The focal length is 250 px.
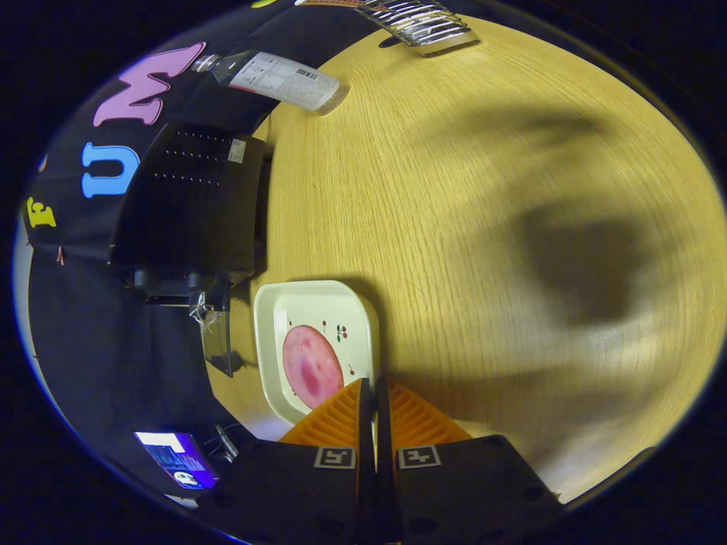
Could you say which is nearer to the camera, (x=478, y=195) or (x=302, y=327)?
(x=478, y=195)

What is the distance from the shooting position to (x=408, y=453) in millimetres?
59

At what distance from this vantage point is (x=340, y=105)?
0.201 m

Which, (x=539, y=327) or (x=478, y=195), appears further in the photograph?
(x=478, y=195)

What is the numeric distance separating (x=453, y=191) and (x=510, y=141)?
46mm

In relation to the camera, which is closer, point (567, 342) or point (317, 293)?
point (567, 342)

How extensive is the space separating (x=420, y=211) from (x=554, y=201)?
0.074 m

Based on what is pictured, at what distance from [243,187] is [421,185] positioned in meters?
0.240

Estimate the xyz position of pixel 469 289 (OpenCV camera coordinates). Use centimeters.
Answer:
(5.1, 0.9, 11.2)

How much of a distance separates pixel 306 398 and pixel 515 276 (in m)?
0.205

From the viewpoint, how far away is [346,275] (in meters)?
0.178

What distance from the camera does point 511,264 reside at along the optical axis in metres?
0.097

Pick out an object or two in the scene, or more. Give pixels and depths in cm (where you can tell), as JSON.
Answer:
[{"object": "plastic bottle", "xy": [282, 79]}, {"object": "black toaster oven", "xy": [195, 204], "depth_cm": 21.9}, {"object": "square cream plate", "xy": [315, 303], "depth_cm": 19.3}, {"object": "wooden table", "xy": [487, 190], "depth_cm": 10.5}, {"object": "metal rack", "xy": [422, 23]}]

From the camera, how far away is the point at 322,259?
0.201 metres

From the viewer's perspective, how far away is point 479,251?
108 mm

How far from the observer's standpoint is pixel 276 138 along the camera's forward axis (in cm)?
32.1

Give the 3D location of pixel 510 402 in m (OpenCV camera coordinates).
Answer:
(0.071, 0.072, 0.089)

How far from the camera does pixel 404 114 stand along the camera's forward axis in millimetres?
143
